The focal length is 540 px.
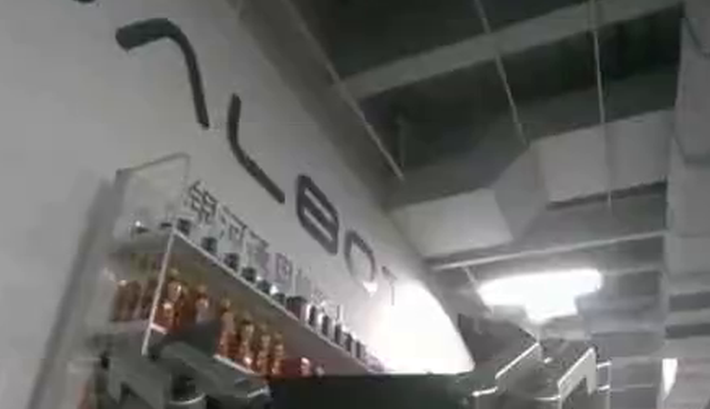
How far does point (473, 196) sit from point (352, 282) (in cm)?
144.1

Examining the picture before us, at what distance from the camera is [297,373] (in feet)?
7.974

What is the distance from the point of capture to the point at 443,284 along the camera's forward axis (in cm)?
631.2

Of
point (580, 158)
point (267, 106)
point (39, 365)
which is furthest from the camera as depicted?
point (580, 158)

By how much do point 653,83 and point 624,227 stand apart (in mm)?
1427

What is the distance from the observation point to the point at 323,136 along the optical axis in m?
4.029

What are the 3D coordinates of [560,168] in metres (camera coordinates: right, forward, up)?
(1.853, 4.999, 0.325)

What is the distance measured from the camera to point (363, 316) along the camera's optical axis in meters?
3.981

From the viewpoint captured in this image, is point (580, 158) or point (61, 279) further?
point (580, 158)

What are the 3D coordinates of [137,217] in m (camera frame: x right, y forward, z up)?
(-0.785, 1.896, -0.047)

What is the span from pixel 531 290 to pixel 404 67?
2.933 meters

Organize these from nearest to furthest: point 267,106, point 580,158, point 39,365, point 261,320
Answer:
point 39,365
point 261,320
point 267,106
point 580,158

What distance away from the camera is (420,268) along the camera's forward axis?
5.609 m

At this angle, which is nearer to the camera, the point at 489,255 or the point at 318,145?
the point at 318,145

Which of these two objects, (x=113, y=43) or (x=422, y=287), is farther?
(x=422, y=287)

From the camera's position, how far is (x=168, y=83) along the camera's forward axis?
8.026 ft

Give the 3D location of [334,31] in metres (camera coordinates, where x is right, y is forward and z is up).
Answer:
(-0.176, 4.471, 1.434)

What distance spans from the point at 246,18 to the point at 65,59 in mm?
1564

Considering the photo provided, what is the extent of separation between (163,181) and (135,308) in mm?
529

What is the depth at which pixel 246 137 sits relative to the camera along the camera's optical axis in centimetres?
298.4

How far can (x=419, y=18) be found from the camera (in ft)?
13.552

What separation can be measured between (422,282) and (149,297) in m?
4.125

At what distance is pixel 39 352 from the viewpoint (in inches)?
62.91
